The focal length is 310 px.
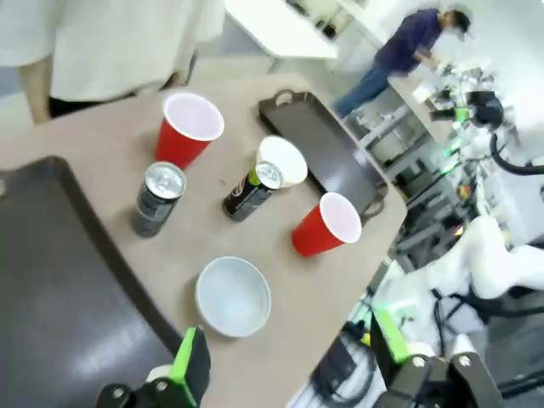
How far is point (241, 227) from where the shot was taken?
0.547 meters

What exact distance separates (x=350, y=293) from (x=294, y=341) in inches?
7.56

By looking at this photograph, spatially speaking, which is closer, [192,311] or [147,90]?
[192,311]

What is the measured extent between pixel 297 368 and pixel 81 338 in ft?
1.109

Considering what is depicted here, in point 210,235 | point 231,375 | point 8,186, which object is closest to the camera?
point 8,186

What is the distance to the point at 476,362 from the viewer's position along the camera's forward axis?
8.6 centimetres

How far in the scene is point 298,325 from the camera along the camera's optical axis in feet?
1.689

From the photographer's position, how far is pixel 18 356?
0.744ft

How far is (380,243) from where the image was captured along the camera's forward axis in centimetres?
74.0

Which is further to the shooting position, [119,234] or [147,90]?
[147,90]

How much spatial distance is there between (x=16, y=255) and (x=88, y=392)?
0.592 feet

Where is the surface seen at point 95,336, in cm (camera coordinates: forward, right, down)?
(30.6, -20.1, 14.8)

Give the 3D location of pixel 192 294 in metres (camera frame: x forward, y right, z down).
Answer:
(0.426, -0.105, 0.121)

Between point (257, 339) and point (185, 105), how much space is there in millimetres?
379

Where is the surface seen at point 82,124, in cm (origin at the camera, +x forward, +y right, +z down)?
(43.3, -30.0, -14.2)

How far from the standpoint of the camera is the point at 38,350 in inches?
9.73

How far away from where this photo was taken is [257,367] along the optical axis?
429mm

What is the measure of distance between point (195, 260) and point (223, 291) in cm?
6.4

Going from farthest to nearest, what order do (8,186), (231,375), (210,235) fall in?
1. (210,235)
2. (231,375)
3. (8,186)

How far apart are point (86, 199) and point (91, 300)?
0.136 metres

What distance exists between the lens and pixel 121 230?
404mm

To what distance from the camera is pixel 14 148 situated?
333 millimetres

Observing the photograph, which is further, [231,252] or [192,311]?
[231,252]
